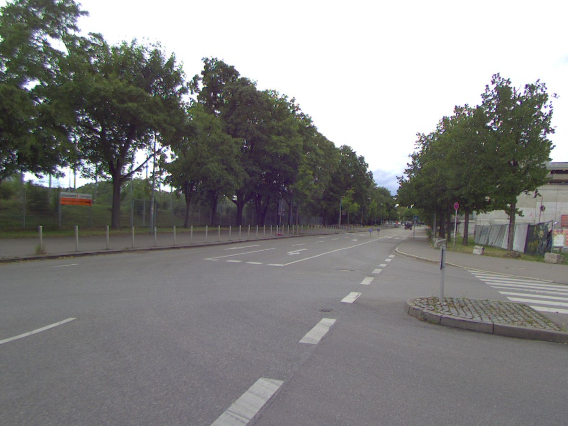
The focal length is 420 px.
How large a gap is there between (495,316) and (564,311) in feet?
9.29

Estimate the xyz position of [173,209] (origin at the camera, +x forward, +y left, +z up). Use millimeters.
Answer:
(41088, 10969, 288)

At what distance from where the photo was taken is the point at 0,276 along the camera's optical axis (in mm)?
9389

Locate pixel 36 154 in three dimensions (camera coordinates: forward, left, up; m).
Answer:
(19.21, 11.53, 2.61)

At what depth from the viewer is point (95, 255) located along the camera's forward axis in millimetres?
14292

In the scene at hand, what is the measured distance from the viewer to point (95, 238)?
65.5 feet

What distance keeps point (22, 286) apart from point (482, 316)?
8.84 m

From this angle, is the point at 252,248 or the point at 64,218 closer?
the point at 252,248

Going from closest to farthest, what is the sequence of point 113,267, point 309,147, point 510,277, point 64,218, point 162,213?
point 113,267 < point 510,277 < point 64,218 < point 162,213 < point 309,147

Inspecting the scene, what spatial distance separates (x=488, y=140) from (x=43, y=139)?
23990mm

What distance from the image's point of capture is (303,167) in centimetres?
4512

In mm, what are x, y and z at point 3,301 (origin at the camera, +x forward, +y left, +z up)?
(7068, 4896, -1475)

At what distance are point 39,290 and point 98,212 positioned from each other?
77.9ft

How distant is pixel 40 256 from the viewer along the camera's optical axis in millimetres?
13056

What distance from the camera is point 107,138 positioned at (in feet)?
80.5

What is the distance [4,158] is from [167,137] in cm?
1284

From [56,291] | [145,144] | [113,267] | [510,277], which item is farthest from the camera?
[145,144]

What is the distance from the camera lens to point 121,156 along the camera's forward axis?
26.8 m

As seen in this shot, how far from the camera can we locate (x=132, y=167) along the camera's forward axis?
1094 inches

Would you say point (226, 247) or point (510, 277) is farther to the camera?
point (226, 247)

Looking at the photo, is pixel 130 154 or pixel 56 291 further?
pixel 130 154

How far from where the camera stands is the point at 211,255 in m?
16.4

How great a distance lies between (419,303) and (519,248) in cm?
2211
